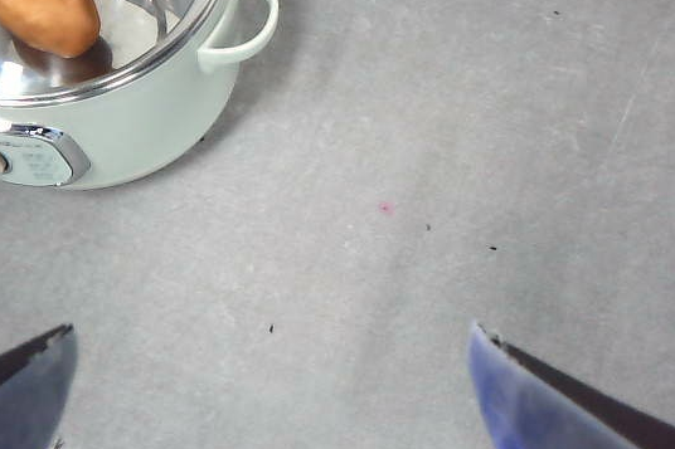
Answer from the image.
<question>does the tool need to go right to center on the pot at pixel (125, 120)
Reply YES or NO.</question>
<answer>NO</answer>
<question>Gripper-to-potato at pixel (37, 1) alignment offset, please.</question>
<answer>left 16.1 centimetres, up 7.7 centimetres</answer>
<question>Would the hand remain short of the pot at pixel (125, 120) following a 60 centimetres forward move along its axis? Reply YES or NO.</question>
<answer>NO</answer>
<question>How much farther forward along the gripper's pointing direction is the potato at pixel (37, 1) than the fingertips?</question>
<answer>28.9 centimetres</answer>
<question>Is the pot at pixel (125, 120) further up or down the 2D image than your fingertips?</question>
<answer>up</answer>
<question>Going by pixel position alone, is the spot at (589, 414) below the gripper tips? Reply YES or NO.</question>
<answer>YES</answer>
